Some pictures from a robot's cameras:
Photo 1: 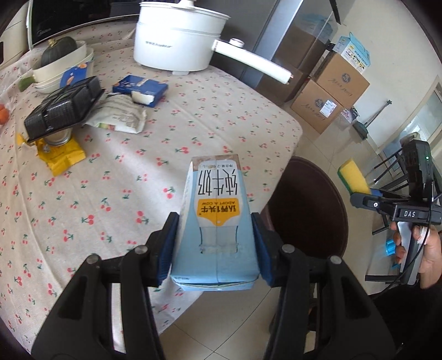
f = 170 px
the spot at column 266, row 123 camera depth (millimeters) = 334
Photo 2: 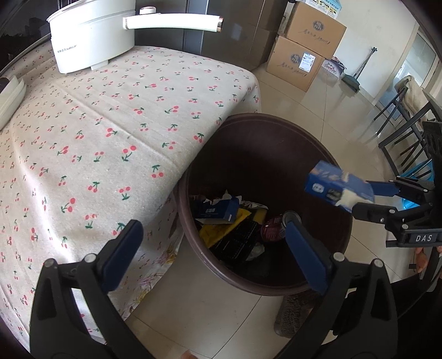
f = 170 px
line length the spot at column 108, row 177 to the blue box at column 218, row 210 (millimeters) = 249
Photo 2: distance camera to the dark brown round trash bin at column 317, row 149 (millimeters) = 251
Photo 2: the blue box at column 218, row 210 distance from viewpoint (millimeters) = 344
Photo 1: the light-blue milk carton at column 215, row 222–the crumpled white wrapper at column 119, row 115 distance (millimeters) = 209
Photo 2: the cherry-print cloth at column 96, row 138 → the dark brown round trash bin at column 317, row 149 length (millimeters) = 323
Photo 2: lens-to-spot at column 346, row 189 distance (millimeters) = 138
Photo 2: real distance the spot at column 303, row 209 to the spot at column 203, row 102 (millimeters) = 281
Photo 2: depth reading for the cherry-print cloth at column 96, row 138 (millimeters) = 151
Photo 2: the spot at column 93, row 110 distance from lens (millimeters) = 175
